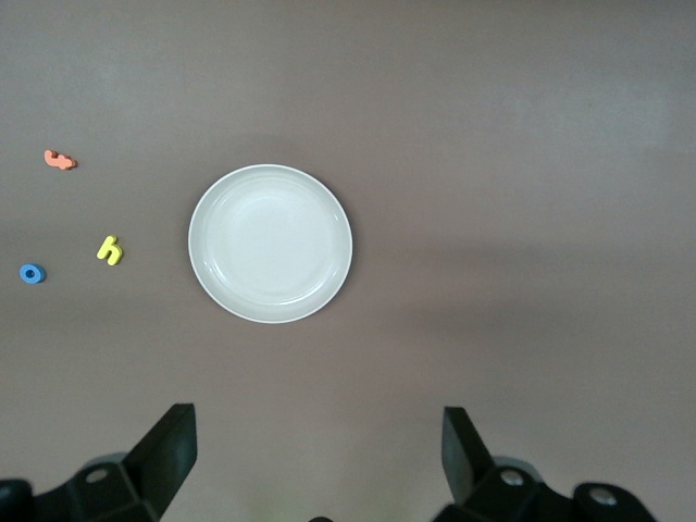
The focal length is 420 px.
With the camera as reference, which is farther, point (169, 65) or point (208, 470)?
point (208, 470)

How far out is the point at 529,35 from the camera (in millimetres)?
491

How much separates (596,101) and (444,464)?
0.530 metres

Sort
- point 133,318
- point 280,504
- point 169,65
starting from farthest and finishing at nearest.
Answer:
point 280,504 → point 133,318 → point 169,65

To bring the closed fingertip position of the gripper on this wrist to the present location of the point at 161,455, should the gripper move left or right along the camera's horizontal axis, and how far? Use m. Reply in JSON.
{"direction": "left", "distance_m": 0.044}

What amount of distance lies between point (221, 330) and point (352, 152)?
11.40 inches

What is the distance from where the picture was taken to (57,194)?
1.672ft

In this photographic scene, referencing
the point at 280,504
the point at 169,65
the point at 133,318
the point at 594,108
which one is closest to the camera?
the point at 169,65

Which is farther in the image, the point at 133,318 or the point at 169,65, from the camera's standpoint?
the point at 133,318

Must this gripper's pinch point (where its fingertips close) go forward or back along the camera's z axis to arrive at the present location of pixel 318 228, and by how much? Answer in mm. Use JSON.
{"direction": "forward", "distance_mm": 366}

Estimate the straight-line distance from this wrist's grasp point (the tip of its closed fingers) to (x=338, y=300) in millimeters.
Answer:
396

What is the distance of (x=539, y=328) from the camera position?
58.3 centimetres

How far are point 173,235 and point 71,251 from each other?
0.433 ft

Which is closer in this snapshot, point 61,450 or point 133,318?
point 133,318

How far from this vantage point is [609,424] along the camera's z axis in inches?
24.63

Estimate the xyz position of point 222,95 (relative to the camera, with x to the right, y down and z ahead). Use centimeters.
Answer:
(-15.0, -19.6, 49.1)

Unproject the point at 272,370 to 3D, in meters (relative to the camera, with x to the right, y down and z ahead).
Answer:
(-0.108, 0.149, 0.581)

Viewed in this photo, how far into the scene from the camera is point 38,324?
550 mm

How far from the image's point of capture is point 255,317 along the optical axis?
0.544 m

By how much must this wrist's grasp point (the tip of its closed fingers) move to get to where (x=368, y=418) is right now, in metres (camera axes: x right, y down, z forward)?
(0.036, 0.165, 0.442)

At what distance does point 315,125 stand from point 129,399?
45.2cm

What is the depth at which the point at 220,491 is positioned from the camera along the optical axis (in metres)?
0.628

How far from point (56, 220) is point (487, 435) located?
65.6cm

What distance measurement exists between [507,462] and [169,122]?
665 mm

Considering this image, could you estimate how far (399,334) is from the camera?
575 mm

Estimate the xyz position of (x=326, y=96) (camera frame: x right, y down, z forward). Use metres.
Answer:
(-0.028, -0.197, 0.496)

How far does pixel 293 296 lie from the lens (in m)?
0.550
